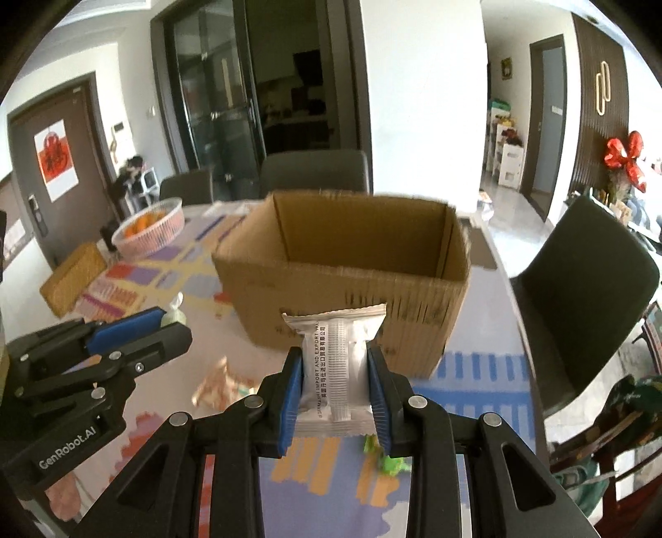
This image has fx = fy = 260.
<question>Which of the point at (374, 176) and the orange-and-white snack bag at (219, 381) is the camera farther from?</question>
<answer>The point at (374, 176)</answer>
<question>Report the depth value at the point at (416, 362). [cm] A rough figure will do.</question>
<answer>24 centimetres</answer>
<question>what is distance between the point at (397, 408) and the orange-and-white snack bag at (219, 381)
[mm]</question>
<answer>234 millimetres</answer>
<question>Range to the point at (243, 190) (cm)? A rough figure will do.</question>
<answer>177 centimetres</answer>
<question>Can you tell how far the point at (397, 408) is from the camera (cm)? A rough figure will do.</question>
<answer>7 centimetres</answer>
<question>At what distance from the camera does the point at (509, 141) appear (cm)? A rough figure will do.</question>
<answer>237 centimetres</answer>
